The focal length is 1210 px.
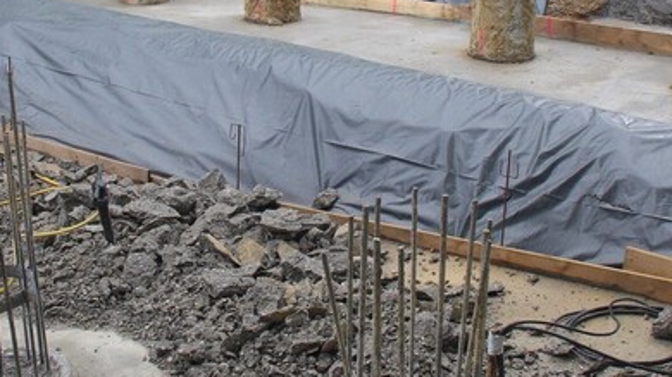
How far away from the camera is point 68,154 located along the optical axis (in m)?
11.0

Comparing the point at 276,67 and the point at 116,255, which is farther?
the point at 276,67

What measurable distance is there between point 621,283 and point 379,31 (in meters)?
6.96

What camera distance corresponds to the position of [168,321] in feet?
26.1

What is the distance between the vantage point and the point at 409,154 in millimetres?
9881

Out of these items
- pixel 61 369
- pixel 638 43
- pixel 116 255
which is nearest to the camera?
pixel 61 369

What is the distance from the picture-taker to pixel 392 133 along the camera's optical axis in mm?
10010

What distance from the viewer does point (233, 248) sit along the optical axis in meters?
8.67

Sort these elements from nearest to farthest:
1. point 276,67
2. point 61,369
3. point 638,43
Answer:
point 61,369 → point 276,67 → point 638,43

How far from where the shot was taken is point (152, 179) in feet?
34.8

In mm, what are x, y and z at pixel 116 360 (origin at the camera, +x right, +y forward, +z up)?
(-1386, 7634, -1086)

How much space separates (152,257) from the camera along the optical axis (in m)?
8.55

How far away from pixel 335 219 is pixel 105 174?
2404mm

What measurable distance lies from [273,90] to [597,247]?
3.29 metres

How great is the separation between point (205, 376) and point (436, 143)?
3293mm

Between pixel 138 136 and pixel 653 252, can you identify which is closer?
pixel 653 252

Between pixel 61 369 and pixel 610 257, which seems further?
pixel 610 257

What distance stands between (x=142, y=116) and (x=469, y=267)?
23.0 ft

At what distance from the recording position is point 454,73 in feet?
43.3

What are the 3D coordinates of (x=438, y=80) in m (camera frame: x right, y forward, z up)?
(0.87, 10.27, 0.92)

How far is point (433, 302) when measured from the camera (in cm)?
805

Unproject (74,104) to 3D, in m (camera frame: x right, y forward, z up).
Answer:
(-2.54, 11.67, 0.82)

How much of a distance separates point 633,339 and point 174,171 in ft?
14.8
